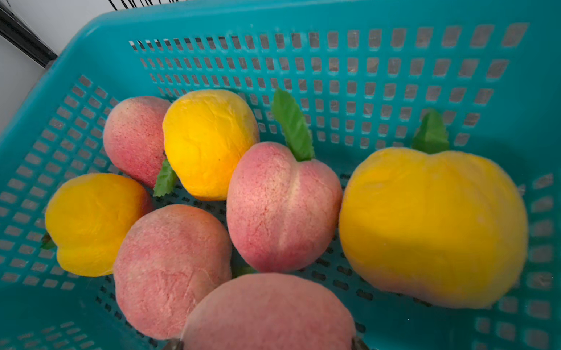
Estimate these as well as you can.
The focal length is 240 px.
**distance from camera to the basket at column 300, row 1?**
Approximately 0.129 meters

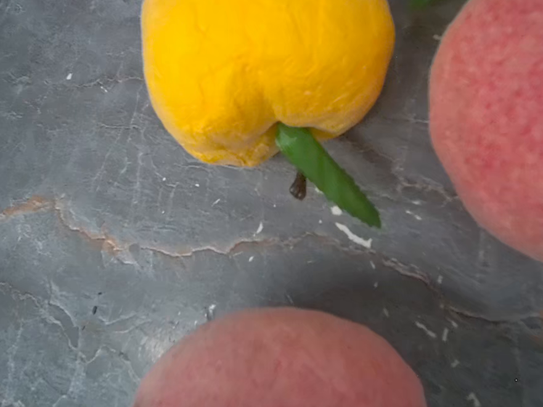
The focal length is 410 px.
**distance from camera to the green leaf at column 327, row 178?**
Approximately 0.124 meters

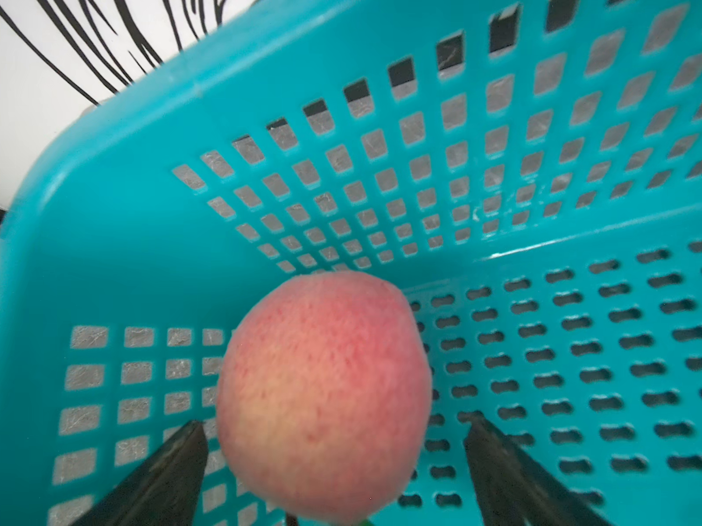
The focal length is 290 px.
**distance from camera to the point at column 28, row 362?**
Approximately 0.067 meters

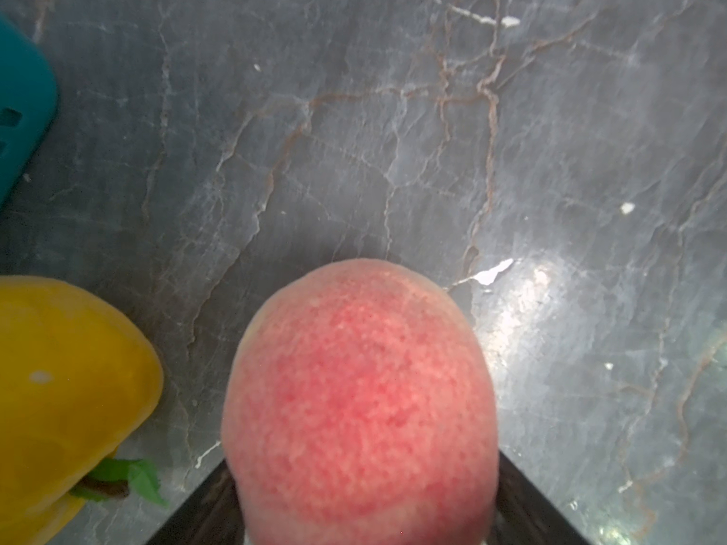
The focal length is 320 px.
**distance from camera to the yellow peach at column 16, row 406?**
Approximately 0.072 meters

